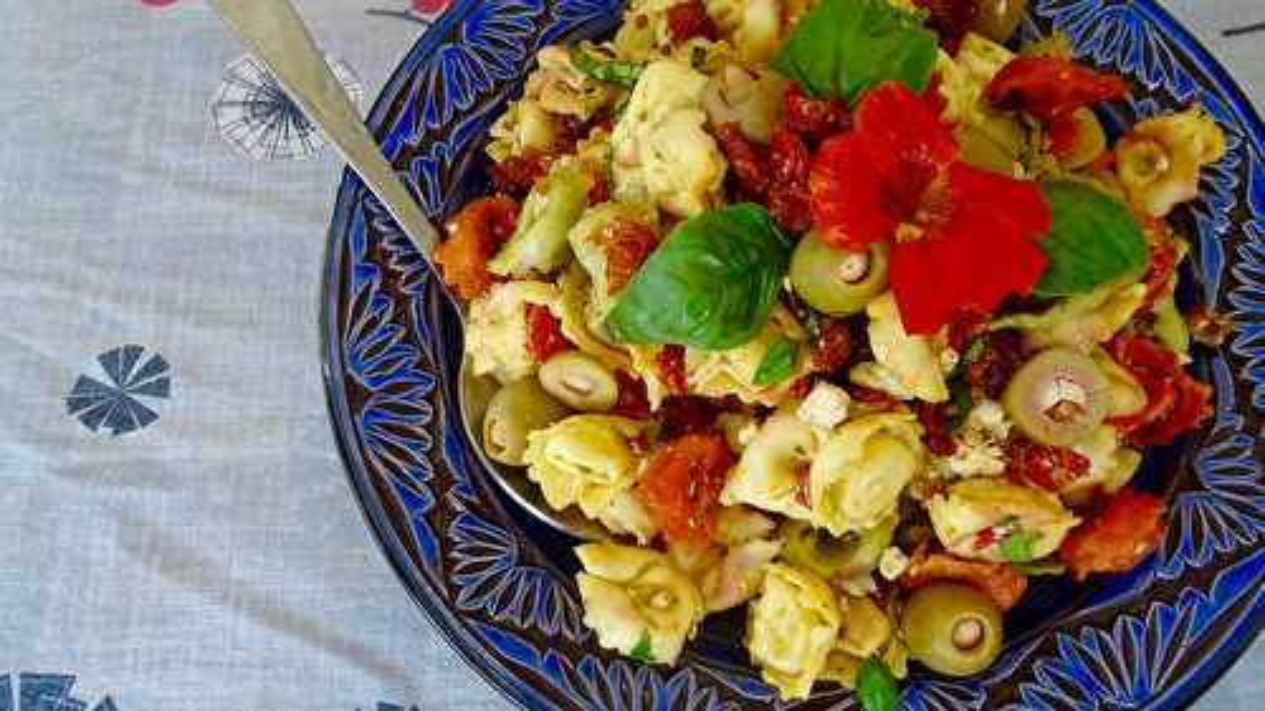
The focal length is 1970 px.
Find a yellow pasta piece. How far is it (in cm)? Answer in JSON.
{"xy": [793, 628], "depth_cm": 44.3}
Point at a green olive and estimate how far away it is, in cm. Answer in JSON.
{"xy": [836, 550], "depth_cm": 45.6}
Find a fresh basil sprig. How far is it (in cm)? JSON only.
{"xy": [707, 282], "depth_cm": 40.5}
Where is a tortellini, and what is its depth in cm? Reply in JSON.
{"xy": [1000, 519], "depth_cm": 44.3}
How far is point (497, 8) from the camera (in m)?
0.516
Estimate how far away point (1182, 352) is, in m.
0.473
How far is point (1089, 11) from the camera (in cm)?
51.3
